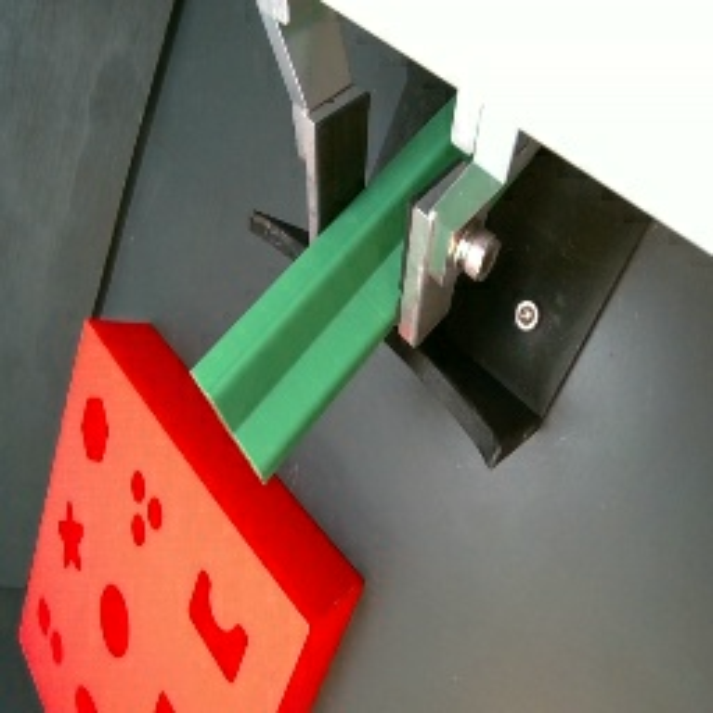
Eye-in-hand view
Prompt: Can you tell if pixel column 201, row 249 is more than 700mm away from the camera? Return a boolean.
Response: false

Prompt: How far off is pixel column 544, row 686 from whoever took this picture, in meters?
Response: 0.188

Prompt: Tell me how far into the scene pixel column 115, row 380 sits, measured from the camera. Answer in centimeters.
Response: 28.1

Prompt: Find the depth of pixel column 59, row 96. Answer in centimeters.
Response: 32.1

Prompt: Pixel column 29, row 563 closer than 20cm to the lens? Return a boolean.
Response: false

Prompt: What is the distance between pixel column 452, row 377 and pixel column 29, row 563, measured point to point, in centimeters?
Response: 49.4

